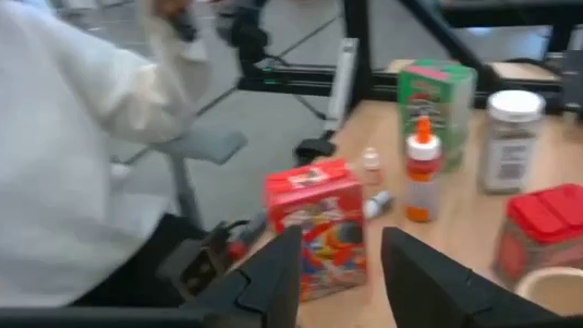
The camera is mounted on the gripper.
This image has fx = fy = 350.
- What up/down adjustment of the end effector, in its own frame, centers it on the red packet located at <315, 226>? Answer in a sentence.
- For the arm to point straight at the red packet located at <315, 226>, its up/down shift in the gripper's own frame is 0.078 m down.
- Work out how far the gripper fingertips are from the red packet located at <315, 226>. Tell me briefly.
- About 0.172 m from the red packet located at <315, 226>.
